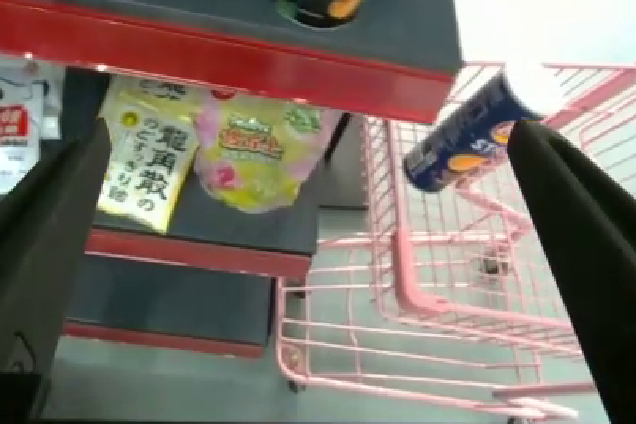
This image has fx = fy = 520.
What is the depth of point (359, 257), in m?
1.26
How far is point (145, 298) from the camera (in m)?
1.02
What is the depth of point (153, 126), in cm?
72.4
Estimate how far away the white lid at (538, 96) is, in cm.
52.0
